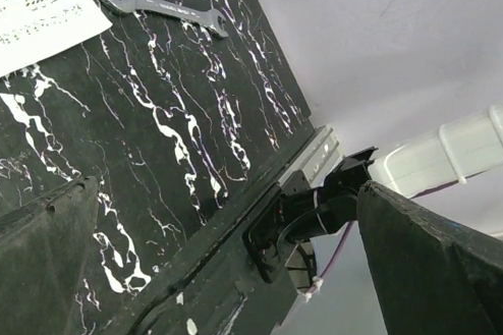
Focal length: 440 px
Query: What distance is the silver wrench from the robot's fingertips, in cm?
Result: around 38.4 centimetres
